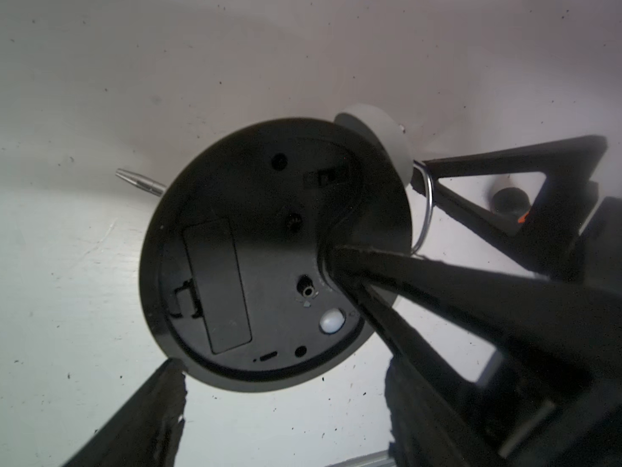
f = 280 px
- How much farther forward along the approach axis is the compartment cover located at (217,282) than the fingertips?
- 2.2 cm.
- what sideways move puts the gripper in line with the compartment cover located at (217,282)?
- Left by 2.6 cm.
- In the end effector frame, what up/down move lines me up with the compartment cover located at (217,282)?
- Up by 1.7 cm.
